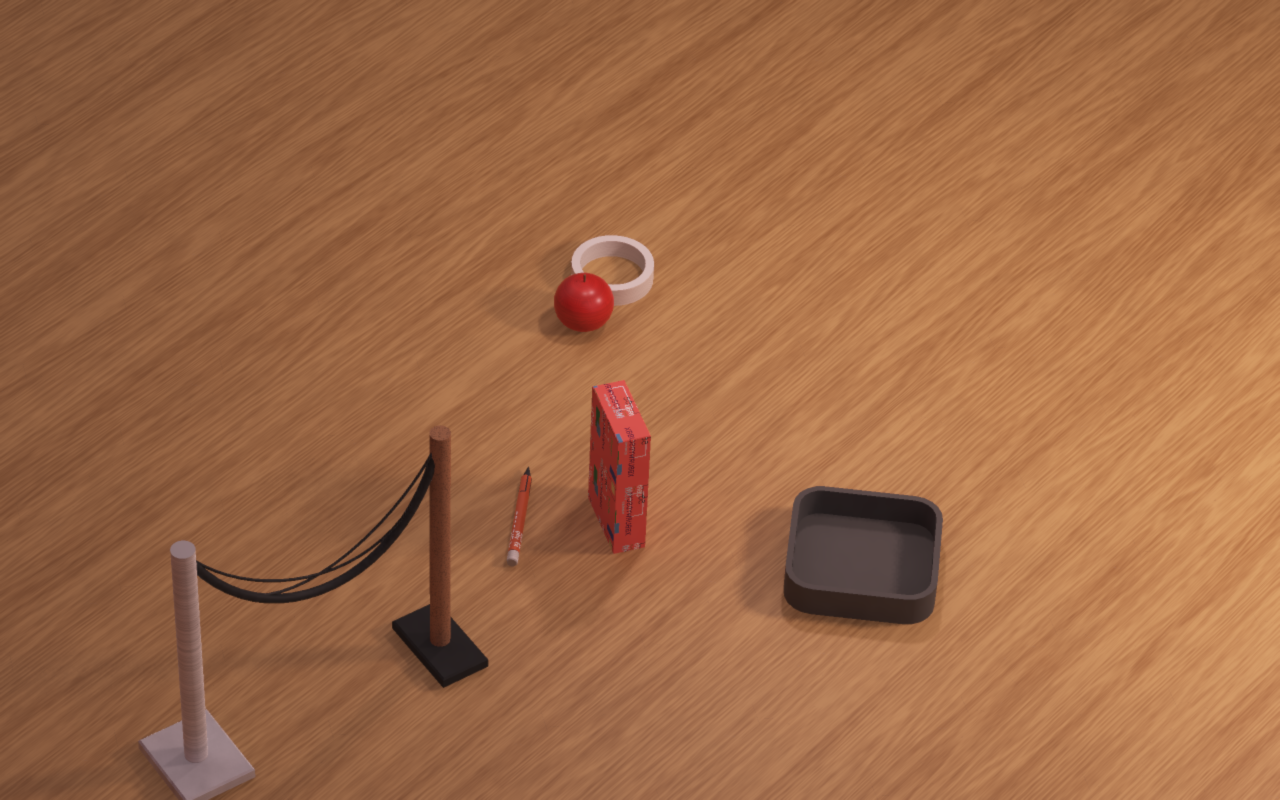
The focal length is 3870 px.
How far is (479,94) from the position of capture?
4.721 metres

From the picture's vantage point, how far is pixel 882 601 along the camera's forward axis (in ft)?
13.415

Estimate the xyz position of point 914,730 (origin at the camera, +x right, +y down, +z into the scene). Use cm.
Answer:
(28.4, 34.2, 400.2)

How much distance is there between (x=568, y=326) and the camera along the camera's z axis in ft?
14.434

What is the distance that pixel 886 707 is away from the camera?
4023mm

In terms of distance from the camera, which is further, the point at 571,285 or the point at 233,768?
the point at 571,285

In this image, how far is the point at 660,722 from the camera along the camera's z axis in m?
3.997

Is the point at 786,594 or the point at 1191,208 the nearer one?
the point at 786,594

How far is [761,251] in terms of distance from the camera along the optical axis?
4531 millimetres

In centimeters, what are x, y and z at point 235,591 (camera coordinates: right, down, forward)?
(-39.7, 18.8, 379.6)

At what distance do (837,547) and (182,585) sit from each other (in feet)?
2.605

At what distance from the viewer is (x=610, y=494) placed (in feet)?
13.543

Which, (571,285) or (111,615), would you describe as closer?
(111,615)

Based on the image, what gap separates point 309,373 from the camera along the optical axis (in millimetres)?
4354

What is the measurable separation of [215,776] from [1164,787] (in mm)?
966

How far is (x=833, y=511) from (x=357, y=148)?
0.812m

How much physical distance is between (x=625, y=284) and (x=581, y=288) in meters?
0.082
